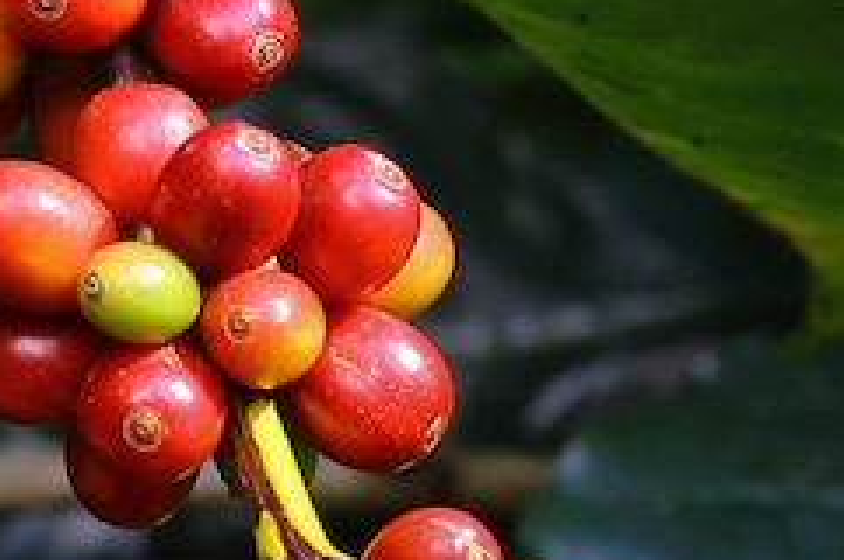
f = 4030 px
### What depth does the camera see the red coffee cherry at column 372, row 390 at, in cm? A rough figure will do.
That's 33 cm.

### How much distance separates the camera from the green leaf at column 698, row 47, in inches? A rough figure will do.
The green leaf at column 698, row 47 sits about 15 in away.

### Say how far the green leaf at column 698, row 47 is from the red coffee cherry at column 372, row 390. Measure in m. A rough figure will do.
0.06 m or so.

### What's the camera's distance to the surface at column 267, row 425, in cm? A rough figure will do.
Somewhere near 33 cm.

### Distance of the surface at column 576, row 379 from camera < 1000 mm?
Yes

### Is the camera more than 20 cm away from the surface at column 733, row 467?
Yes

